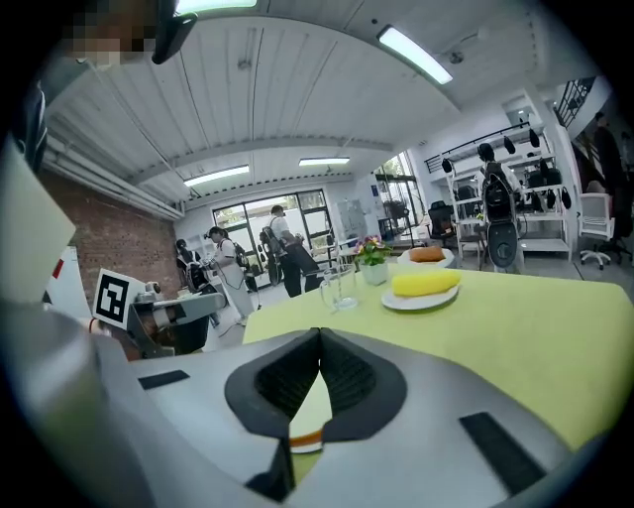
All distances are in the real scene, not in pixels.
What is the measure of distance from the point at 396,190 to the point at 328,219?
2.633m

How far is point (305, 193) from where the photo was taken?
4340mm

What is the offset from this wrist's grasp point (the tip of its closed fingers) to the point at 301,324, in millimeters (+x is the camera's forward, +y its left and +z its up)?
(240, 36, -119)

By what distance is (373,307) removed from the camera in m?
0.332

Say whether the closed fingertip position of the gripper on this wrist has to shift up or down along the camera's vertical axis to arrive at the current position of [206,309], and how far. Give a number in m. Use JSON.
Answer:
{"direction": "down", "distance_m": 0.028}

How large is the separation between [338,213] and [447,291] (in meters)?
4.247

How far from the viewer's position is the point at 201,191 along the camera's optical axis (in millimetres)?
3065

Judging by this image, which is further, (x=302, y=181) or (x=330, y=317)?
(x=302, y=181)

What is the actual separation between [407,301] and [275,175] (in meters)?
4.228

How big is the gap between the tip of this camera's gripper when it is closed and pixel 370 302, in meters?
0.296

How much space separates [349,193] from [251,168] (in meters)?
2.987

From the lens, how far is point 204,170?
231.2cm

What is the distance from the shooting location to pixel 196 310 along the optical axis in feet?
0.569

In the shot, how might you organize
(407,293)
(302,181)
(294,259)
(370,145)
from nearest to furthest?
(407,293)
(294,259)
(370,145)
(302,181)

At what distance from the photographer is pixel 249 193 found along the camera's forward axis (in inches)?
150.38

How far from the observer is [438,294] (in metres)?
0.273

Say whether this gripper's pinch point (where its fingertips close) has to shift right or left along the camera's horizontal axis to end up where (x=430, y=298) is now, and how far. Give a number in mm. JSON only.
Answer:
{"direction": "right", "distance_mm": 246}

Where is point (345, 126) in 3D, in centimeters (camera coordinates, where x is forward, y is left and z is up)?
(222.7, -48.7, 238.3)

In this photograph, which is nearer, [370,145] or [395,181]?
[370,145]

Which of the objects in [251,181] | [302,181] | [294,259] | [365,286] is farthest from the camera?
[302,181]

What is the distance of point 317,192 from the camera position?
4.449 meters

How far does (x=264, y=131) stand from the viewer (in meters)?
1.929

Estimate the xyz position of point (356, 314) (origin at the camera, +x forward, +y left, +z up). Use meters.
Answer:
(0.329, -0.087, -0.137)

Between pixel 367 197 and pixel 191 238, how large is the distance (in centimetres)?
527.8

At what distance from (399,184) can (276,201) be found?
421.3cm

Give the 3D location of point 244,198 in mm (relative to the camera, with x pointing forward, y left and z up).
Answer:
(3852, 2139, 1615)

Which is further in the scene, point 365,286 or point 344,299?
point 365,286
